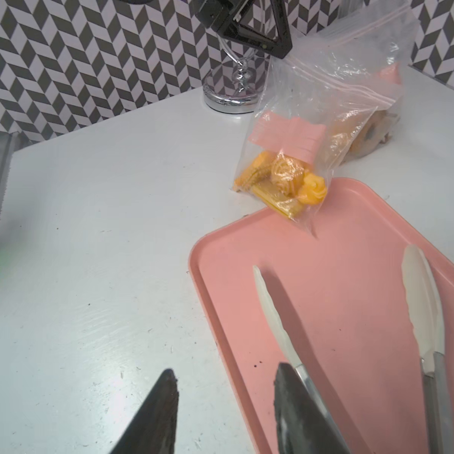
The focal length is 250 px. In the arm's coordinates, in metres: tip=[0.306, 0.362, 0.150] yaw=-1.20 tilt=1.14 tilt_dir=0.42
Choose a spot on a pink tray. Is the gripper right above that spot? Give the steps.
Pink tray: at (339, 286)
Going straight down, the gripper lands at: (228, 419)
Gap right in the picture ~ 0.112 m
Gap up in the picture ~ 0.099 m
Picture right, in the arm's axes = (cos(yaw), sin(yaw)) = (cos(-1.20), sin(-1.20)) = (0.362, -0.932)
Picture up, in the arm's axes = (-sin(yaw), cos(yaw)) = (0.932, 0.362)
Move = gap right * picture right + gap up * picture up = 0.112 * (0.362, -0.932) + 0.099 * (0.932, 0.362) = (0.133, -0.069) m
New position = tip + move = (0.306, 0.362) + (0.133, -0.069) = (0.439, 0.293) m
Distance to move = sqrt(0.133**2 + (-0.069)**2) = 0.150 m
Lined up (within 0.02 m)? 0.150 >= 0.02, so no
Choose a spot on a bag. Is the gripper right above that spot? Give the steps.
Bag: at (296, 147)
Going straight down, the gripper lands at: (228, 419)
Gap right in the picture ~ 0.087 m
Gap up in the picture ~ 0.228 m
Picture right, in the arm's axes = (cos(yaw), sin(yaw)) = (cos(-1.20), sin(-1.20)) = (0.362, -0.932)
Picture up, in the arm's axes = (-sin(yaw), cos(yaw)) = (0.932, 0.362)
Move = gap right * picture right + gap up * picture up = 0.087 * (0.362, -0.932) + 0.228 * (0.932, 0.362) = (0.244, 0.001) m
New position = tip + move = (0.306, 0.362) + (0.244, 0.001) = (0.550, 0.363) m
Distance to move = sqrt(0.244**2 + 0.001**2) = 0.244 m
Lined up (within 0.02 m)? 0.244 >= 0.02, so no
